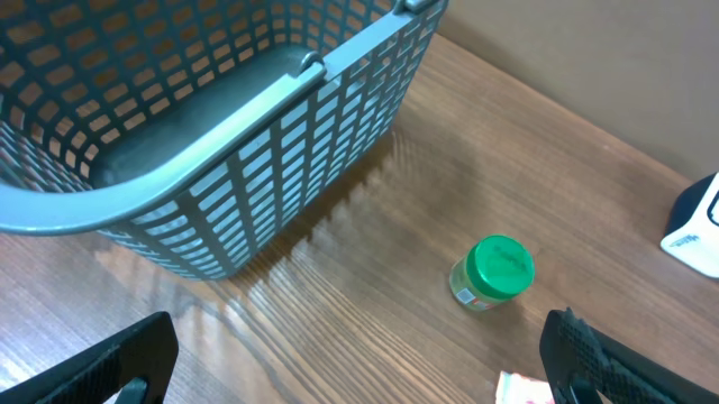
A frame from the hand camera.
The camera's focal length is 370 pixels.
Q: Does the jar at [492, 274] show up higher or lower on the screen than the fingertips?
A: Higher.
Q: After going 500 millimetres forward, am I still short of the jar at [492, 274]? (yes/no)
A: No.
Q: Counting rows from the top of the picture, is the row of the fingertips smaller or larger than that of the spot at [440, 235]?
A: Larger.
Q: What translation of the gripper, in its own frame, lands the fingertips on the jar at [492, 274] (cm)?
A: right 13.6, down 15.9, forward 23.3
